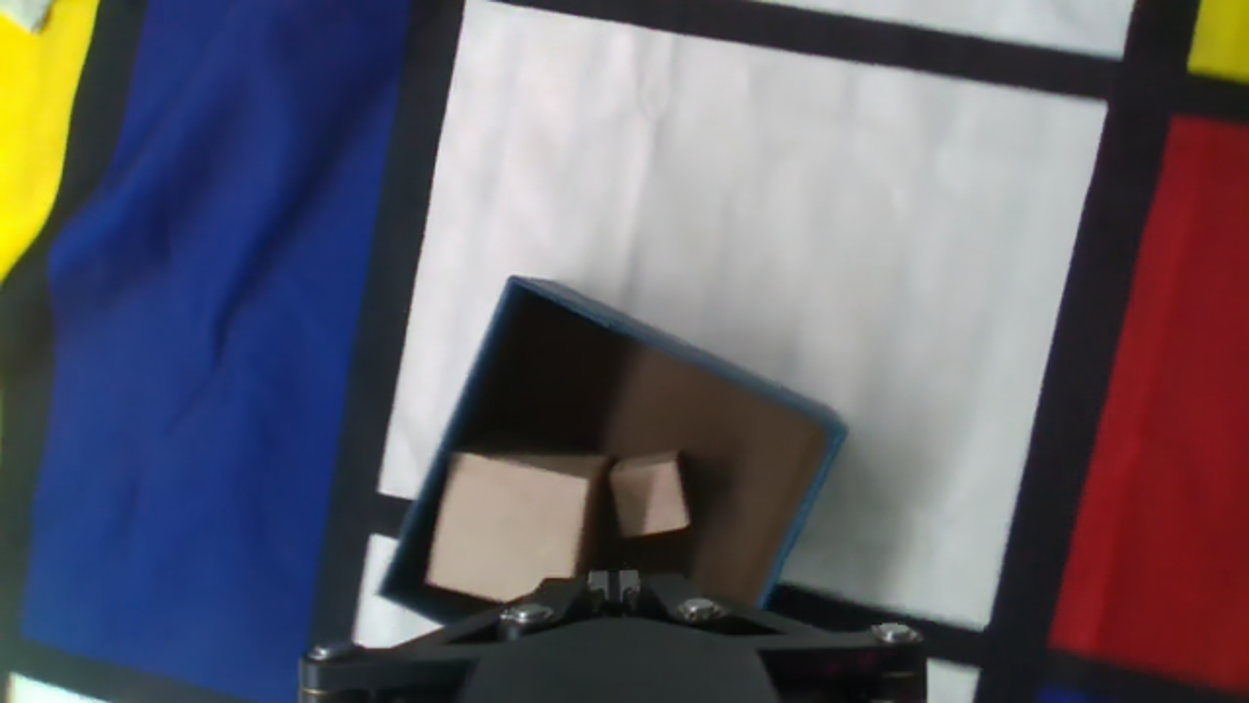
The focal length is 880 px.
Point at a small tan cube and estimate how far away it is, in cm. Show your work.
Location: (648, 491)
Edge pixels: (641, 457), (655, 532)
Size in pixels = sqrt((655 - 641)^2 + (532 - 457)^2) = 76 px
Actual size ≈ 3.3 cm
Distance from the camera = focal length * actual size / size in pixels = 880 * 3.3 / 76 = 38.2 cm
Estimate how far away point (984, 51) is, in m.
0.392
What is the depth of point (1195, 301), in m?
0.386
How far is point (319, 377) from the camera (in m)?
0.440
